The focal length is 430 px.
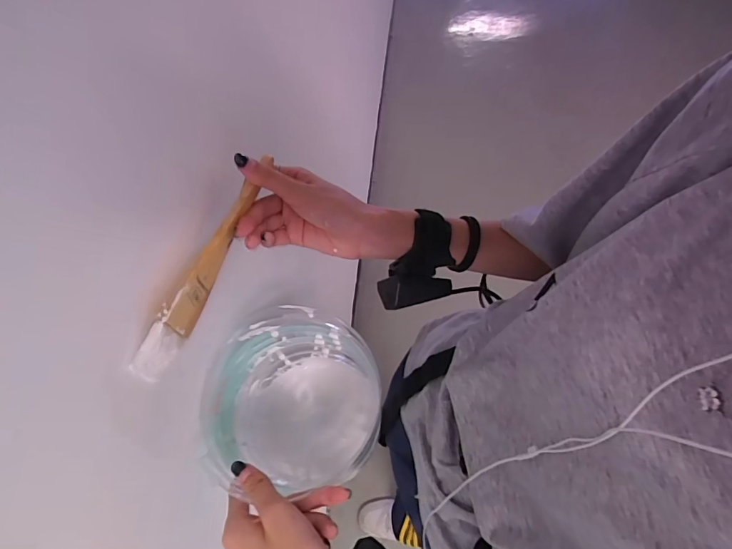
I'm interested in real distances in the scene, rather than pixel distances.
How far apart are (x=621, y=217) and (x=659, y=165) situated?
0.041m

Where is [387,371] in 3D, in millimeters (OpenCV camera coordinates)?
(38, 168, 740)

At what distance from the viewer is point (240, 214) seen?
0.350 meters

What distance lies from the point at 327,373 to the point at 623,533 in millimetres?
384

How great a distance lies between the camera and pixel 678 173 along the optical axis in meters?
0.233

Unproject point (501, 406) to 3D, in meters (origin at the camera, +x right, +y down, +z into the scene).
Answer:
(0.114, 0.111, 0.358)

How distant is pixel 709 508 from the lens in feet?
0.614

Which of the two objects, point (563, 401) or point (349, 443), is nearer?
point (563, 401)

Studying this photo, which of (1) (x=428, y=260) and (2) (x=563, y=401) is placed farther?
(1) (x=428, y=260)

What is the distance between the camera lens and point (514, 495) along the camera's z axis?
33.1 cm

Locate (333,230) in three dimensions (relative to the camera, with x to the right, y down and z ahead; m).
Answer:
(-0.027, -0.037, 0.359)

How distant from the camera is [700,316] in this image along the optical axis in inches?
8.35

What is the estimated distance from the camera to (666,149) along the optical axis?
0.243 meters

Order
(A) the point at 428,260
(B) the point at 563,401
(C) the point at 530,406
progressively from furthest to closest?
1. (A) the point at 428,260
2. (C) the point at 530,406
3. (B) the point at 563,401

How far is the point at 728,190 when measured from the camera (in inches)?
8.05

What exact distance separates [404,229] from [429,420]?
0.764 ft

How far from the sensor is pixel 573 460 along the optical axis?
0.877 ft

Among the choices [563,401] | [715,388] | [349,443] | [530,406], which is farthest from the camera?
[349,443]

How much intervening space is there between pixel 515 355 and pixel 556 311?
0.075 meters

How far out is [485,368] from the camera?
0.379 m

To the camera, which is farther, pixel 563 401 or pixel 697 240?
pixel 563 401

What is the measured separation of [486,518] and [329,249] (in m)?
0.254

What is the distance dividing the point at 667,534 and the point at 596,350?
0.092 meters
